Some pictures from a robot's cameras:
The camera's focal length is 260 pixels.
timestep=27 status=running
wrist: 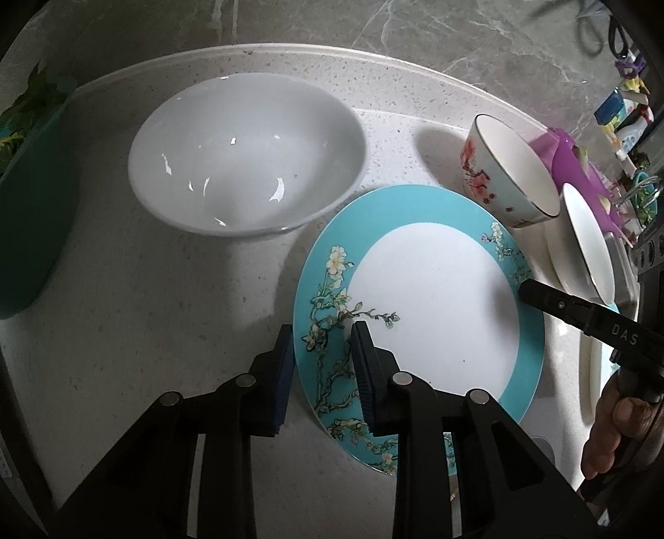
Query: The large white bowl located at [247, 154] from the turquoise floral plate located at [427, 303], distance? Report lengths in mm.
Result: 155
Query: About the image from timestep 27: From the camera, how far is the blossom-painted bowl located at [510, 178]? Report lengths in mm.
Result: 153
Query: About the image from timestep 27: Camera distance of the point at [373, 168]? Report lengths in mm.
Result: 200
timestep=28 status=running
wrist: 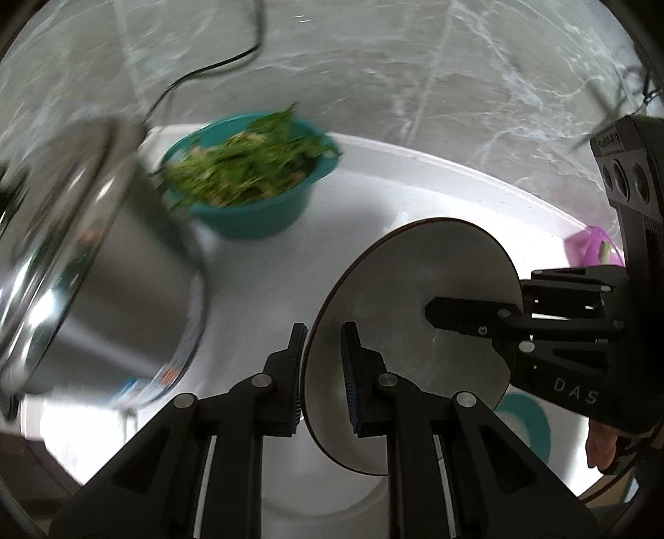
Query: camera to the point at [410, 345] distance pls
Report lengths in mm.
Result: 146
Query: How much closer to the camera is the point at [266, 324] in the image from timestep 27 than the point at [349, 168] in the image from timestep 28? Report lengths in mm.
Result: 225
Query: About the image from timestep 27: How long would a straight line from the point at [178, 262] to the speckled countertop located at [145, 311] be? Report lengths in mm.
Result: 37
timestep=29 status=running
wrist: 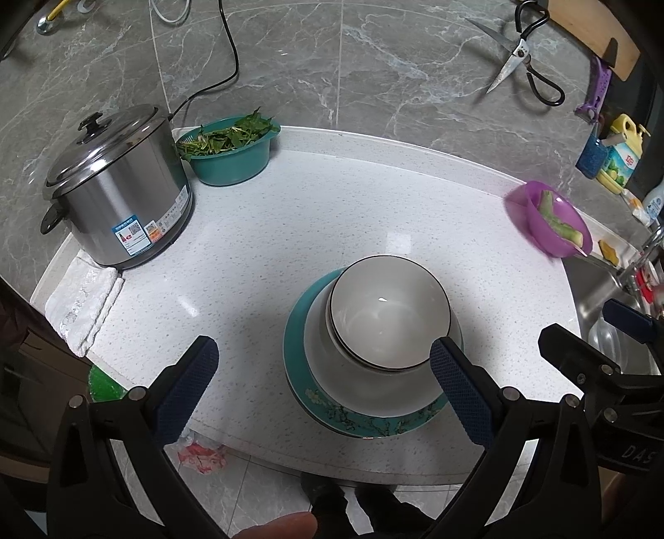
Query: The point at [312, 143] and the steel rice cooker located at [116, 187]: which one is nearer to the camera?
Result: steel rice cooker located at [116, 187]
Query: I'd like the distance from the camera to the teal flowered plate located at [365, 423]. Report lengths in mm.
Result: 213
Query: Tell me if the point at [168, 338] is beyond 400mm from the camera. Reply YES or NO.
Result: NO
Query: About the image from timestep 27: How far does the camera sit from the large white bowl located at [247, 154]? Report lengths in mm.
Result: 163
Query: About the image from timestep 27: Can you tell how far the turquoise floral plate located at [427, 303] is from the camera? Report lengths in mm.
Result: 143
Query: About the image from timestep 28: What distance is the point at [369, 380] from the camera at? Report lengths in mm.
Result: 80
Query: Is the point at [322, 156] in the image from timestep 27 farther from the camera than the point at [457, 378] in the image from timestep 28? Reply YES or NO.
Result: YES
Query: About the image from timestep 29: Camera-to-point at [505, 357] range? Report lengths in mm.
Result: 275
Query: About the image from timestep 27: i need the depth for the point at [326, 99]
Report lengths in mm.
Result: 142
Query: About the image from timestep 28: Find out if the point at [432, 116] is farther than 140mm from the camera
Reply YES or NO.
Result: YES
